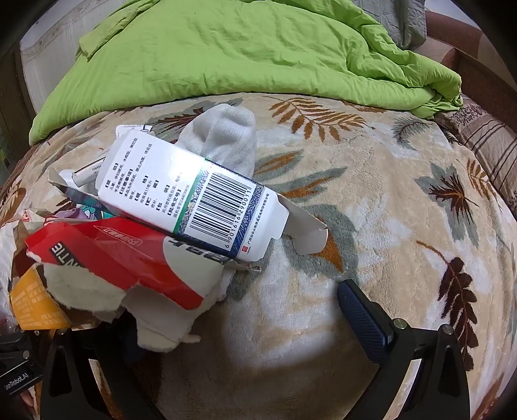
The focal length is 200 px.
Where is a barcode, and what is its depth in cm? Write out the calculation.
Position in the image: (223, 202)
Opposite edges: (209, 235), (233, 179)
Size in pixels = √((233 − 209)² + (235 − 179)²) = 61 px
True size ≈ 2.7 cm
Depth = focal length × true size ÷ size in pixels = 200 × 2.7 ÷ 61 = 8.9 cm
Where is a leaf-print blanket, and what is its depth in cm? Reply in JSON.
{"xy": [422, 232], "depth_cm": 12.2}
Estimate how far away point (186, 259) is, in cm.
6.7
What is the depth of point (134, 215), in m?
0.070
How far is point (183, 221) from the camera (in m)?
0.077
